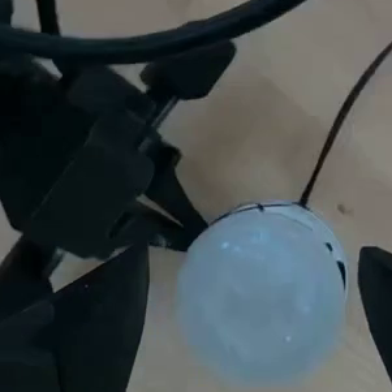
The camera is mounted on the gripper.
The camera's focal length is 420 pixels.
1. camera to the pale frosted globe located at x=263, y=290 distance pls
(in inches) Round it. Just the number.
6
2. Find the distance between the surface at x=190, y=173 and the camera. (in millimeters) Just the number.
299
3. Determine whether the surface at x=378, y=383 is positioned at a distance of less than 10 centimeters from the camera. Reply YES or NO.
NO.
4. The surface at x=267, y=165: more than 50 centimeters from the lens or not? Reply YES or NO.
NO.
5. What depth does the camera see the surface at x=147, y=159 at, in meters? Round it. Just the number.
0.17
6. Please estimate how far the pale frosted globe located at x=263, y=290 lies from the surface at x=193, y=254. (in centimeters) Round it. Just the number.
3
